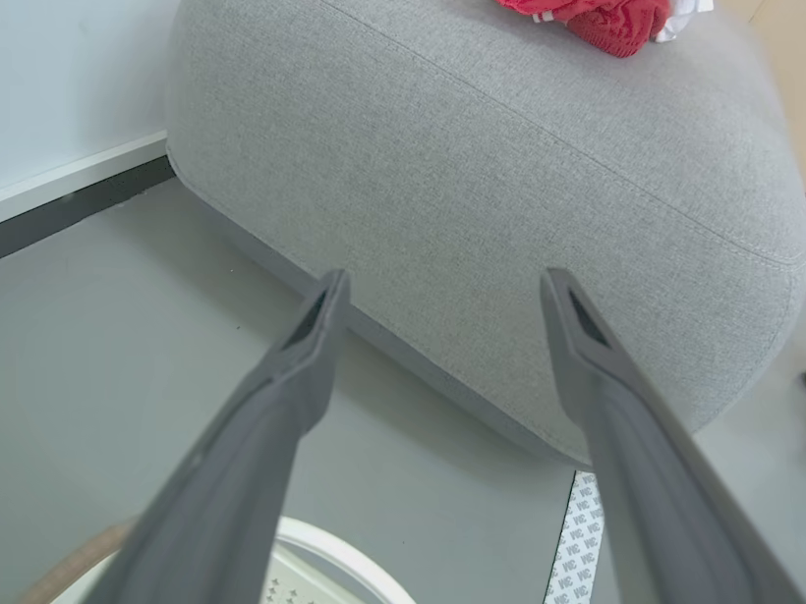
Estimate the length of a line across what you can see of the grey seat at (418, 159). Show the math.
Physical size ≈ 50.0 cm
Opposite edges: (168, 72), (804, 295)
Size in pixels = √((804 − 168)² + (295 − 72)²) = 674 px
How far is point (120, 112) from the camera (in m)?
0.473
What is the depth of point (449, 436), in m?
0.462
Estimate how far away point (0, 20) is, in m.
0.335
